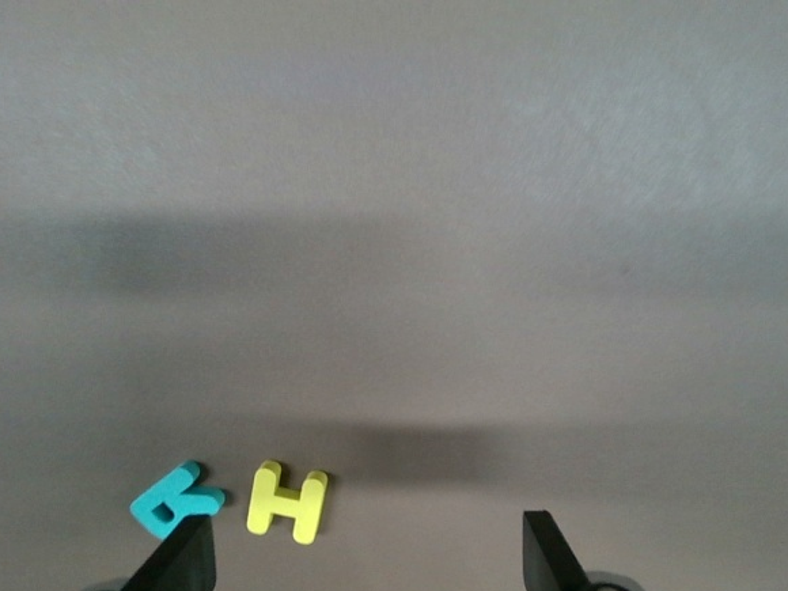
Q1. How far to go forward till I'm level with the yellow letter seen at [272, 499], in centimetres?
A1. 5.6 cm

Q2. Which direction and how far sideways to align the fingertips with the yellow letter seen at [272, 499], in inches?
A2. Left 1.7 in

